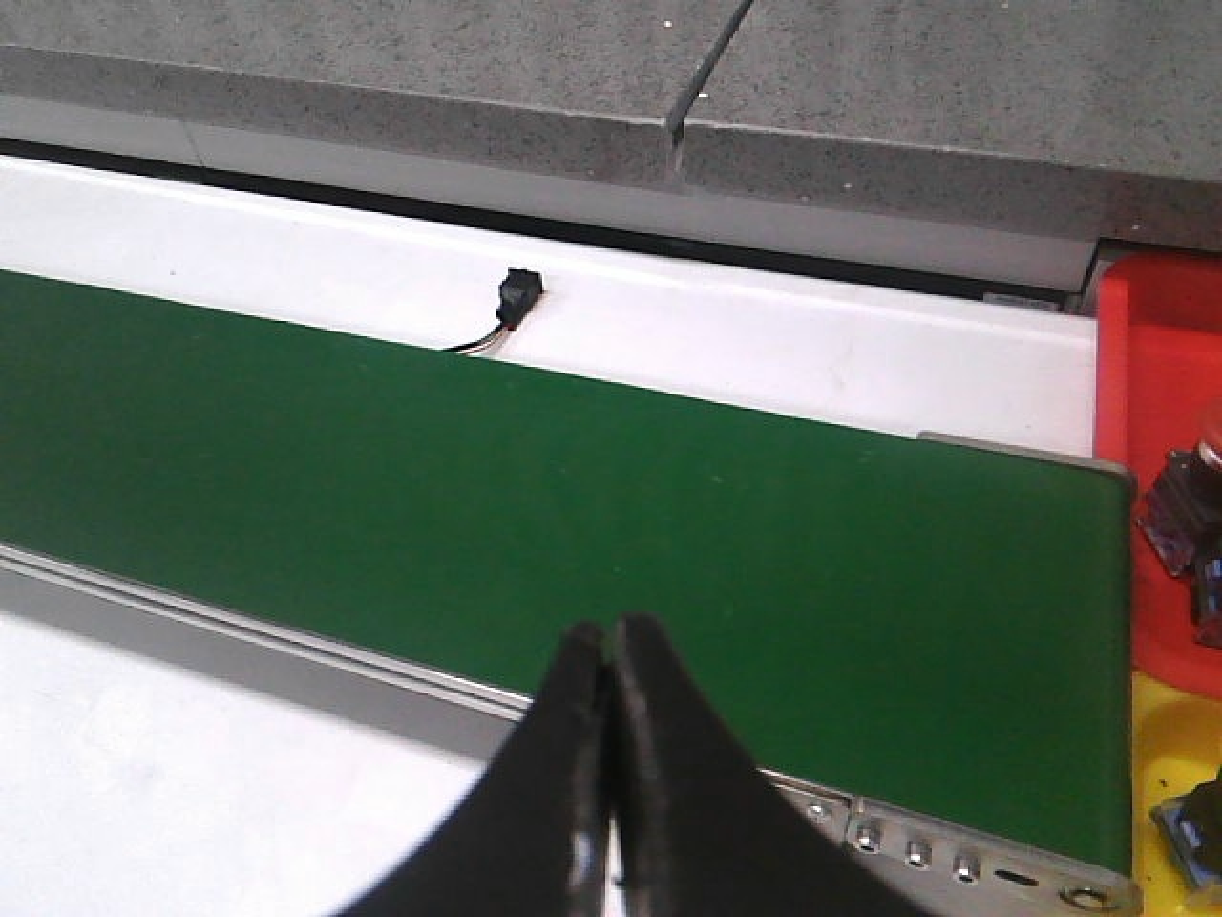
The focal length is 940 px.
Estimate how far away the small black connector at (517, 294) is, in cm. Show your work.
True span ≈ 3.6 cm
Edge pixels: (500, 320), (532, 272)
Apparent span = √((532 − 500)² + (320 − 272)²) = 58 px
Distance = focal length × true span / apparent span = 940 × 3.6 / 58 = 58.3 cm
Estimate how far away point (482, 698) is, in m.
0.33
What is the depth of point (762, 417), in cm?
38.9
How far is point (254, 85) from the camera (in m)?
0.59
